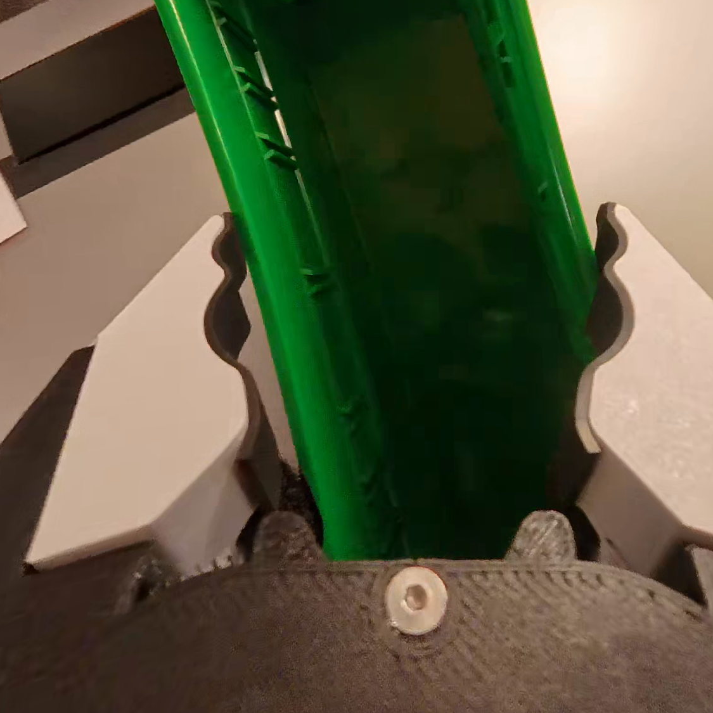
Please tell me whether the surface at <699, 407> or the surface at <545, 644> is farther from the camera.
The surface at <699, 407>
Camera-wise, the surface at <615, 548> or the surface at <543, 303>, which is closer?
The surface at <615, 548>
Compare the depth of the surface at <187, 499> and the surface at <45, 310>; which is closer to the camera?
The surface at <187, 499>
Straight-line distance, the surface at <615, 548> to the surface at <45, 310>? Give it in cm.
Roughly 54.7 centimetres
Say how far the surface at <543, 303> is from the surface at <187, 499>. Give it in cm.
Roughly 17.9 centimetres
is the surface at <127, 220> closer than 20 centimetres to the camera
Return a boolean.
False
